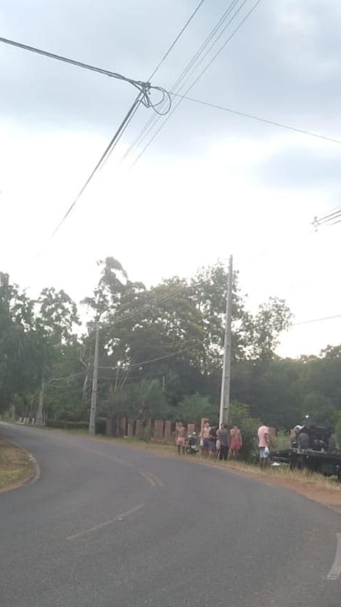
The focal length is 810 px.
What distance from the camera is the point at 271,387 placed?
6876 cm

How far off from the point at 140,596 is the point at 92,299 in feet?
206

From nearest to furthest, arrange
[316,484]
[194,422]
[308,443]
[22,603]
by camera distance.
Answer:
1. [22,603]
2. [316,484]
3. [308,443]
4. [194,422]

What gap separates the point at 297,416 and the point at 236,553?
201 ft

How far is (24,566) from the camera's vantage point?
9.12 meters

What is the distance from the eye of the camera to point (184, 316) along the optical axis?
62.6 metres

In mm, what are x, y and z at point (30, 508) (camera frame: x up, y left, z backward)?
(-3783, 2577, -14795)

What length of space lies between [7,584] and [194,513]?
6.77 meters

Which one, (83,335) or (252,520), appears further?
(83,335)

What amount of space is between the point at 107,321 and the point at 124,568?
2320 inches

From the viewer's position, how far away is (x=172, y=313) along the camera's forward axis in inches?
2465

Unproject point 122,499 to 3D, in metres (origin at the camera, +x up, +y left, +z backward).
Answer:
(-4.05, 0.99, -16.69)

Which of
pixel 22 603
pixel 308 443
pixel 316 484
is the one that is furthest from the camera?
pixel 308 443

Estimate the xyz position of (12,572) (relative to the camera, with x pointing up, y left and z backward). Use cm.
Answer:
(-295, 173, -877)

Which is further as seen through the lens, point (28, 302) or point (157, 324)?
point (157, 324)

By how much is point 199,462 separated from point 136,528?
65.0 feet

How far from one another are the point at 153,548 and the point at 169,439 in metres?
42.8

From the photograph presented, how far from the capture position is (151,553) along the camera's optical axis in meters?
10.3

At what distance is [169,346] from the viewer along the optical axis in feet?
206

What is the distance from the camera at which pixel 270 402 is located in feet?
226

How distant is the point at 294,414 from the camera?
7067 cm

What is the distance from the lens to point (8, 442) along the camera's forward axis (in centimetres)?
4089

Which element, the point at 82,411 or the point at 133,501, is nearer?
the point at 133,501
